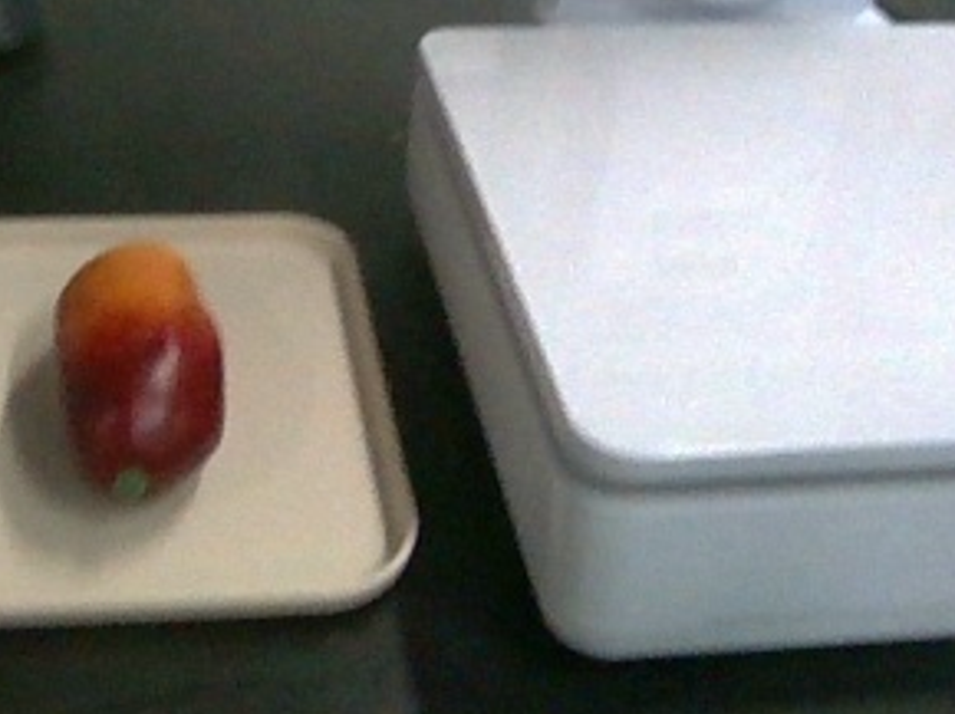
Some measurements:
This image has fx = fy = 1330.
Prompt: What are the coordinates, in centimeters, of the dark red mango in a camera-centered frame with axes x right, y down, z forward?
Response: [-5.6, 6.1, 43.9]

